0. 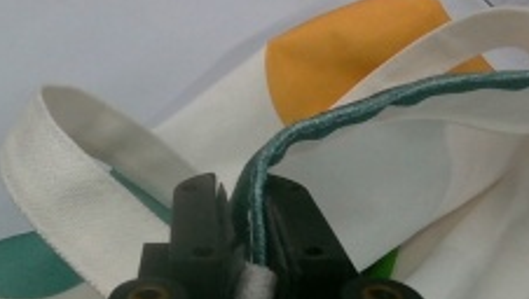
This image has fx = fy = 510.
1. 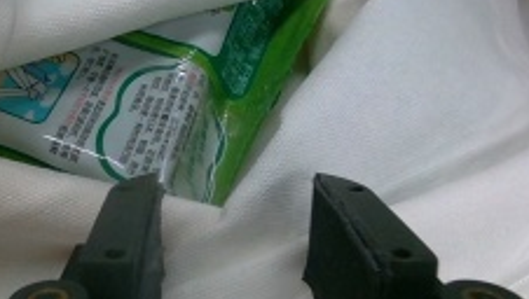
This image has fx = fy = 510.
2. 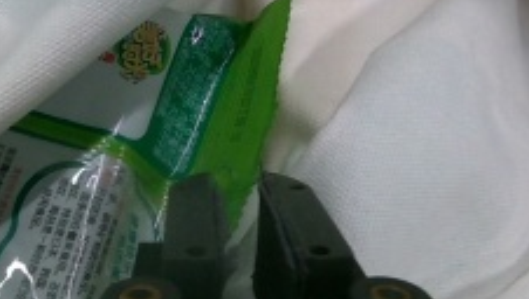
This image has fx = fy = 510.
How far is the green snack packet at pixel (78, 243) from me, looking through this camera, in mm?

~105 mm

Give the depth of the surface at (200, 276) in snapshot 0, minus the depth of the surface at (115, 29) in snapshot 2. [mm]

-23 mm

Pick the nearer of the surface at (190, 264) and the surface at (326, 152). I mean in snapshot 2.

The surface at (190, 264)

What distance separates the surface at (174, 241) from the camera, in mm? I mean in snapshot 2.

~78 mm

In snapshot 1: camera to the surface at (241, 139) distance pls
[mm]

~159 mm

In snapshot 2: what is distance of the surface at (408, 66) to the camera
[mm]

~127 mm

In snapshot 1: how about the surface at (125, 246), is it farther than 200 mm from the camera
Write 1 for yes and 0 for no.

0

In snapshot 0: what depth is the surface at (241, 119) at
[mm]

~280 mm

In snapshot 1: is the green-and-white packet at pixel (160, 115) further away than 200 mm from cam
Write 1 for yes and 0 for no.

0

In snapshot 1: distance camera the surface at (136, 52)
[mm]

~147 mm

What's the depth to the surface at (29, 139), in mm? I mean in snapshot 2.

~113 mm

